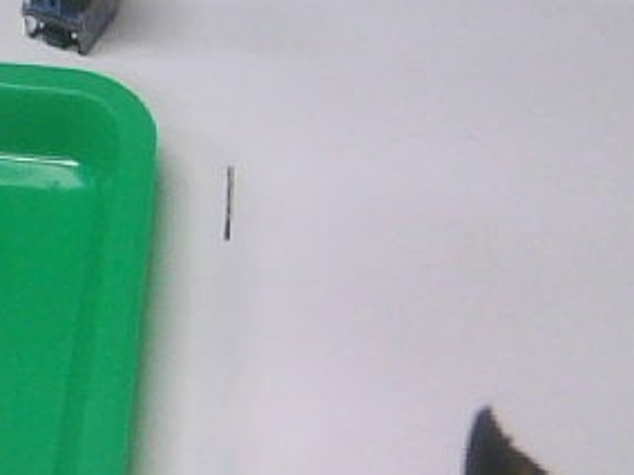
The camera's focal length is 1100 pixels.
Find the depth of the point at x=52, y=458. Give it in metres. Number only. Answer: 0.349
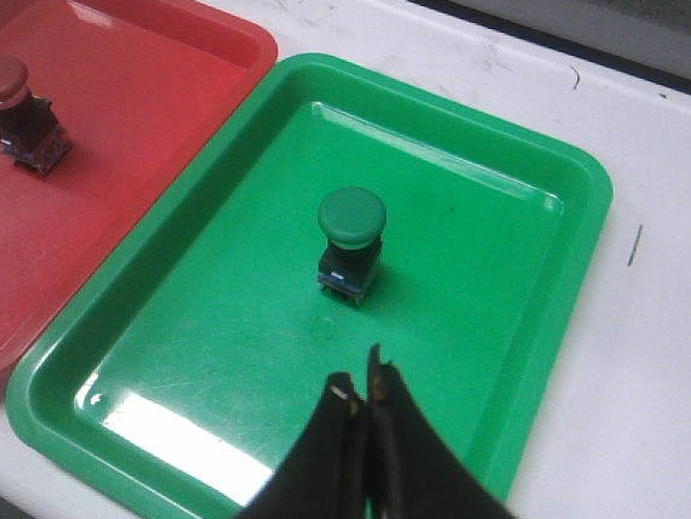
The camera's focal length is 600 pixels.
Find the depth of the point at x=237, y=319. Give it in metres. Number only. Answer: 0.372
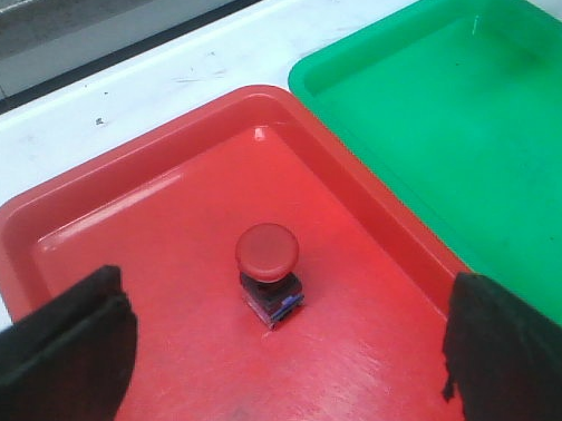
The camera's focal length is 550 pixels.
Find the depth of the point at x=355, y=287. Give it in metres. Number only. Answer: 0.389
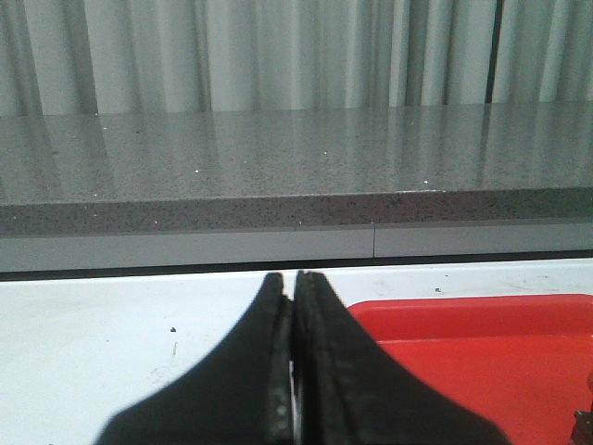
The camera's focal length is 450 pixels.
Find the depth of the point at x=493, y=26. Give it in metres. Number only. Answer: 1.068
